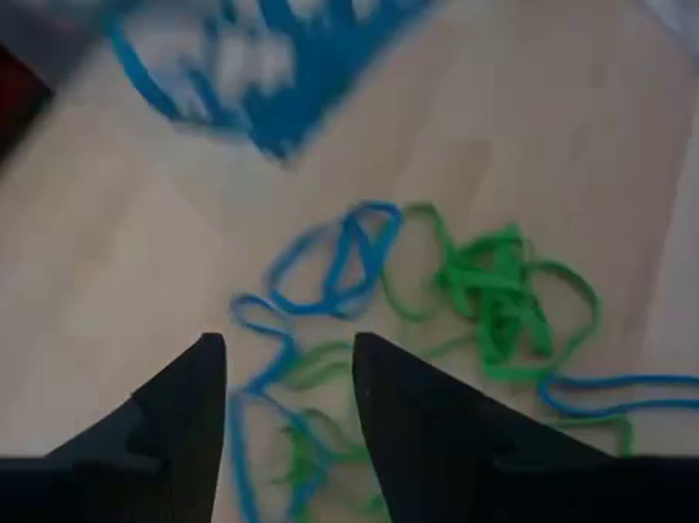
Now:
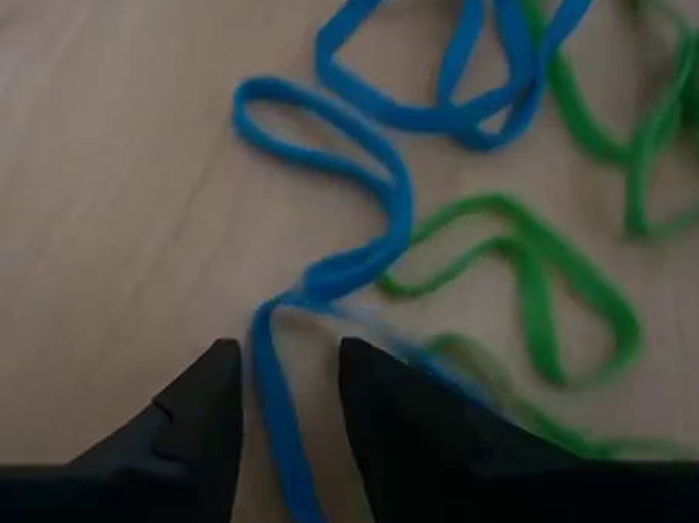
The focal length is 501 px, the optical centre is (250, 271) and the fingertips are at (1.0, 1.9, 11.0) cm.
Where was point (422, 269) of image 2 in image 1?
[305, 376]
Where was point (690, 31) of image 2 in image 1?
[454, 245]
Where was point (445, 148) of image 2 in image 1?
[325, 319]
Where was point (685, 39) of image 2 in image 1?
[445, 253]
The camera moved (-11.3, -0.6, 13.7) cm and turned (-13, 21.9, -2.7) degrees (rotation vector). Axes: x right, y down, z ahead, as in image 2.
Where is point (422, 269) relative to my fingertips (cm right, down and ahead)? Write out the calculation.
Same point in image 1: (305, 376)
Lens distortion: small
With the camera's turn undone = (305, 376) rotated by (13, -21.9, 2.7) degrees = (107, 259)
Disparity in x = 107 − 422 = -315 px
Pixels from centre = 107 − 250 = -143 px
Depth = (focal length × move right − pixels from centre × move ahead) ÷ disparity = (501 × (-11.3) − (-143) × 13.7) ÷ (-315) = (-5661.3 − (-1959.1)) ÷ (-315) = -3702.2 ÷ (-315) = 11.8 cm
Right of the camera = (x − centre x) × depth ÷ focal length = (422 − 250) × 11.8 ÷ 501 = 4.1 cm
Down from the camera = (y − centre y) × depth ÷ focal length = (269 − 271) × 11.8 ÷ 501 = 0.0 cm
From the fingertips = (right, down, depth) − fingertips = (4.1, 0.0, 11.8) − (1.0, 1.9, 11.0) = (3.1, -1.9, 0.8) cm
Between the fingers? maybe
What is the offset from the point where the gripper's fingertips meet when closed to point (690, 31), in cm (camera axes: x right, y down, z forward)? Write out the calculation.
Same point in image 1: (454, 245)
Lens distortion: small
With the camera's turn undone = (454, 245) rotated by (13, -21.9, 2.7) degrees = (258, 138)
Disparity in x = 258 − 690 = -432 px
Pixels from centre = 258 − 250 = 8 px
Depth = (focal length × move right − pixels from centre × move ahead) ÷ disparity = (501 × (-11.3) − 8 × 13.7) ÷ (-432) = (-5661.3 − 109.6) ÷ (-432) = -5770.9 ÷ (-432) = 13.4 cm
Right of the camera ≈ 11.9 cm
Down from the camera ≈ -6.5 cm
From the fingertips = (right, down, depth) − fingertips = (11.9, -6.5, 13.4) − (1.0, 1.9, 11.0) = (10.9, -8.4, 2.4) cm
Between the fingers? no
